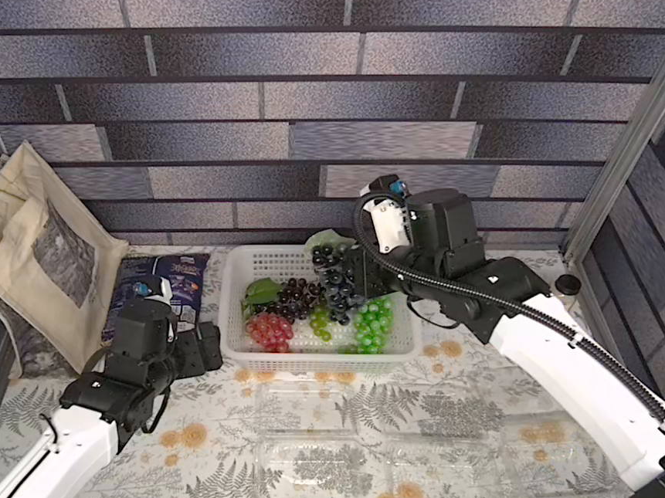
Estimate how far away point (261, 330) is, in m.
1.03
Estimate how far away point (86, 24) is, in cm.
90.0
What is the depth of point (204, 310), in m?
1.12
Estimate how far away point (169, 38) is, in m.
0.93
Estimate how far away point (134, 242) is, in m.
1.26
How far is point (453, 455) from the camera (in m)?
0.93
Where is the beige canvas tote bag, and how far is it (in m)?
(44, 267), 0.960 m
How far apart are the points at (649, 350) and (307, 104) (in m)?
0.77
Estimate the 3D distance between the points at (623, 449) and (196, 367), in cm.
49.3
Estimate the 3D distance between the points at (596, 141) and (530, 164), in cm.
12.0
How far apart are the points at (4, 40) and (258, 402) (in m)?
0.74
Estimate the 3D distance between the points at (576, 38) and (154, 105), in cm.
73.0
